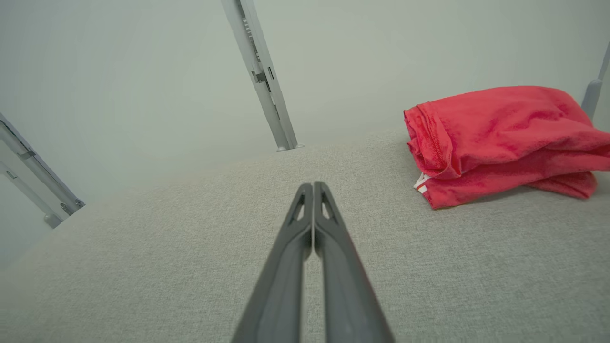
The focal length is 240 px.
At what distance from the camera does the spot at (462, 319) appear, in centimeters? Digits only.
17.3
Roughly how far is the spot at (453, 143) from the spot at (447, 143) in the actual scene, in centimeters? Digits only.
0.7
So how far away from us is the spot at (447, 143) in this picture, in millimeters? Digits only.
265
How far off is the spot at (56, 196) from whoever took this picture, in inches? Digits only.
40.5
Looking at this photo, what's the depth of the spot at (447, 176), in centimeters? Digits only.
25.1
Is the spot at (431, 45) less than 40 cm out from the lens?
Nope.
